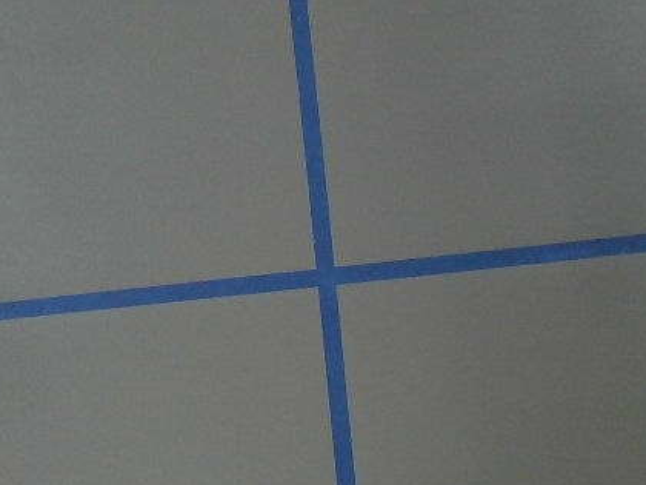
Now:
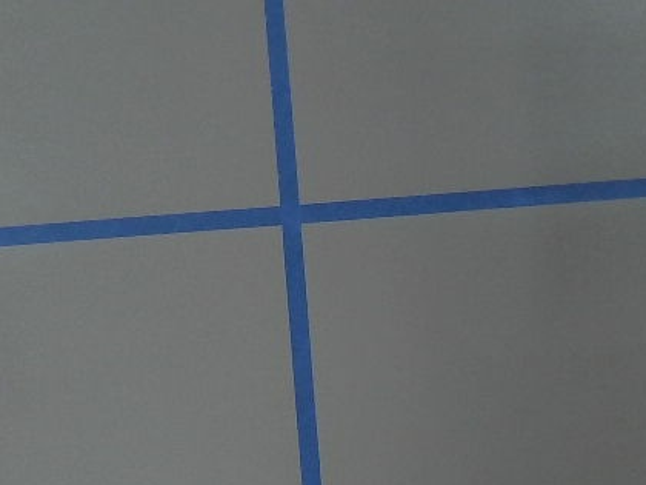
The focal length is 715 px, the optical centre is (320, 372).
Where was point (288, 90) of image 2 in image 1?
[322, 159]
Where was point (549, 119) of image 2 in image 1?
[576, 177]
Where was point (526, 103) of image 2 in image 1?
[553, 163]
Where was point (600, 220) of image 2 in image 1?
[631, 273]
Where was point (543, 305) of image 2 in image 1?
[577, 358]
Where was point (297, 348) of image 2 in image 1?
[336, 405]
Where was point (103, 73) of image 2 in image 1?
[150, 150]
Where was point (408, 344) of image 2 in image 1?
[443, 398]
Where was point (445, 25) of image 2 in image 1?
[471, 92]
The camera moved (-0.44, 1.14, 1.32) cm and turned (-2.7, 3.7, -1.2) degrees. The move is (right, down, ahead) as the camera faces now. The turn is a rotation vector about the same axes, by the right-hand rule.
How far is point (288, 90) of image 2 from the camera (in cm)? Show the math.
Same point in image 1: (322, 159)
Lens distortion: small
With the camera's turn undone = (322, 159) rotated by (2.7, -3.7, 1.2) degrees = (280, 121)
Disparity in y = 121 - 90 = 31 px
Pixels from centre = 121 - 372 = -251 px
Depth = (focal length * move down - pixels from centre * move ahead) / disparity = (715 * 1.14 - (-251) * 1.32) / 31 = (815.1 - (-331.32)) / 31 = 1146.42 / 31 = 37.0 cm
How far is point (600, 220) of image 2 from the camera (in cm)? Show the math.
Same point in image 1: (631, 273)
Lens distortion: small
With the camera's turn undone = (631, 273) rotated by (2.7, -3.7, 1.2) degrees = (582, 247)
Disparity in y = 247 - 220 = 27 px
Pixels from centre = 247 - 372 = -125 px
Depth = (focal length * move down - pixels from centre * move ahead) / disparity = (715 * 1.14 - (-125) * 1.32) / 27 = (815.1 - (-165)) / 27 = 980.1 / 27 = 36.3 cm
